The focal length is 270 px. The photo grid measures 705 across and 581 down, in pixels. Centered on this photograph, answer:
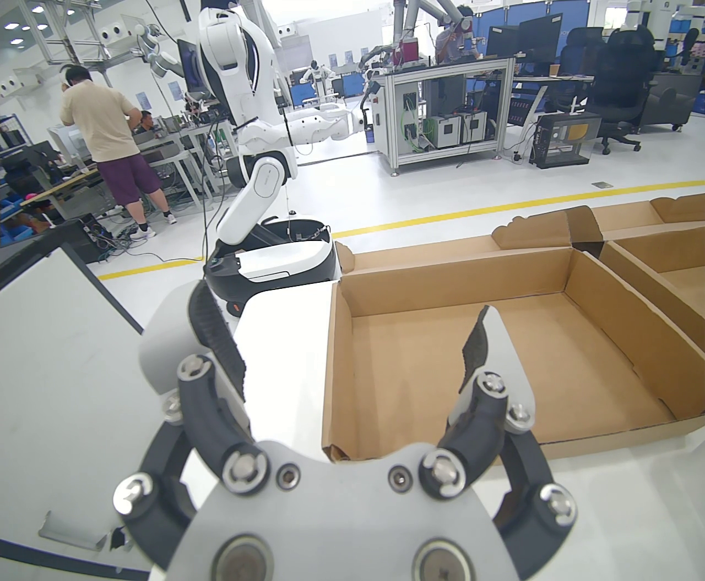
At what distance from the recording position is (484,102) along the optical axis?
2832mm

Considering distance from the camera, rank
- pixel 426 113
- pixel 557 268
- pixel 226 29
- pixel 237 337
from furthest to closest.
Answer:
pixel 426 113 → pixel 226 29 → pixel 237 337 → pixel 557 268

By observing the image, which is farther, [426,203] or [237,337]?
[426,203]

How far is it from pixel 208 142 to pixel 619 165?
4441 millimetres

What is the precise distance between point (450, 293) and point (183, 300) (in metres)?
0.35

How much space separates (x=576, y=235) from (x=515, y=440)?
39.7cm

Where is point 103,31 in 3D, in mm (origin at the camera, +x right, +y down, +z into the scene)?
(-2886, -3164, 2712)

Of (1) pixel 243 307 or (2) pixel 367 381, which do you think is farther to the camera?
(1) pixel 243 307

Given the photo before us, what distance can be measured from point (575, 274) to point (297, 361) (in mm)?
387

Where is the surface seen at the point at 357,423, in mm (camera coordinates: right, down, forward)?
(15, 132, 266)

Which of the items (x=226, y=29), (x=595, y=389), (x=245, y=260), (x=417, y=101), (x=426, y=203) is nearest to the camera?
(x=595, y=389)

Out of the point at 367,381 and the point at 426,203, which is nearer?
the point at 367,381

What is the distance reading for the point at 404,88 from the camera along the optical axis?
2.44 meters

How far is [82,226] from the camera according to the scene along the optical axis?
7.916ft

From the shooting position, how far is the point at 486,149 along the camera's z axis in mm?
2779

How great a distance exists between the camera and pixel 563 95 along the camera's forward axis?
101.00 inches

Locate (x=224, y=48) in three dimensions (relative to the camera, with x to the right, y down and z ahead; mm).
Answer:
(-384, -797, 796)

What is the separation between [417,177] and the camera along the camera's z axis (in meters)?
2.66

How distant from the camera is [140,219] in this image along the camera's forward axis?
2713 mm

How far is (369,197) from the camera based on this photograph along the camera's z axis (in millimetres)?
2494

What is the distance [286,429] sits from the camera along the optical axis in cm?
29.7

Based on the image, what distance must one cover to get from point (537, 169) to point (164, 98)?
5196 mm

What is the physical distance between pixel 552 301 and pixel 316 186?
9.659ft
